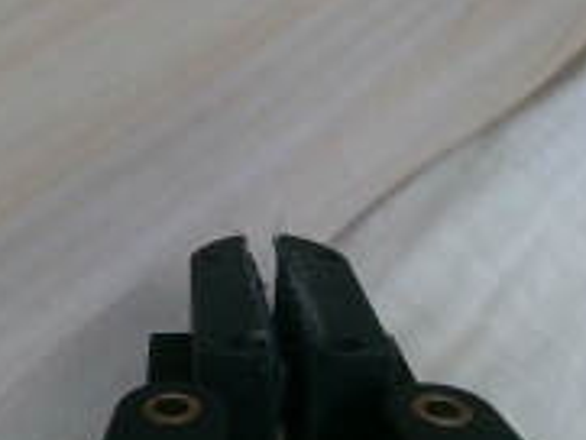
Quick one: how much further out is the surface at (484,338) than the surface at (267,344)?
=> 4.5 centimetres
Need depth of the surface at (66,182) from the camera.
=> 12.9 centimetres
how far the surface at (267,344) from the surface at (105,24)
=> 9.5 centimetres
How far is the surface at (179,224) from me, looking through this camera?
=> 12.7 centimetres
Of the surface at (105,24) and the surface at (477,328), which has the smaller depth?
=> the surface at (477,328)
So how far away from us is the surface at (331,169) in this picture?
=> 13.5 centimetres
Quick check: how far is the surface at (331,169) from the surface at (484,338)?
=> 4.0 centimetres
